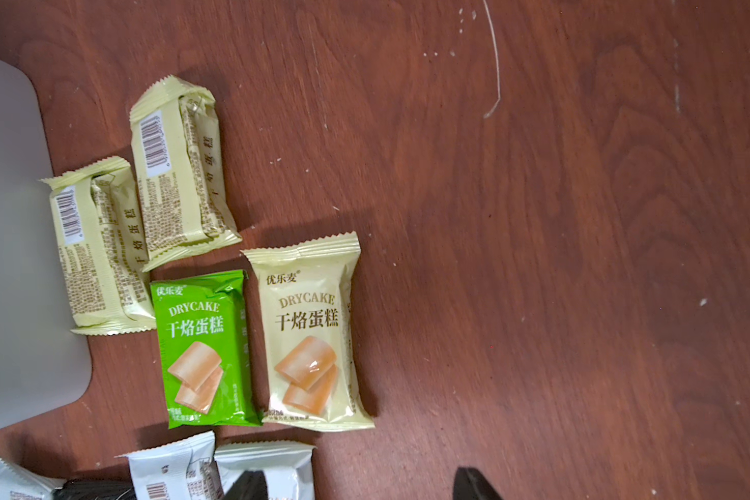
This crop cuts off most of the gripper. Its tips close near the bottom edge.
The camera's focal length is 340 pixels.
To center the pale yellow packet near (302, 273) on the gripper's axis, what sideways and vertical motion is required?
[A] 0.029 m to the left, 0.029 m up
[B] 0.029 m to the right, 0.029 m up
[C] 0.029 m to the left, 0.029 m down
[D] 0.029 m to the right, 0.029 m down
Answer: A
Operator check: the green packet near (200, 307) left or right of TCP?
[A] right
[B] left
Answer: B
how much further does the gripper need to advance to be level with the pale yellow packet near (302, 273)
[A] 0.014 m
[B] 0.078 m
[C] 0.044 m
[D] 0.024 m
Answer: B
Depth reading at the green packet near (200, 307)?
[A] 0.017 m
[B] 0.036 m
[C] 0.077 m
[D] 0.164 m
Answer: D
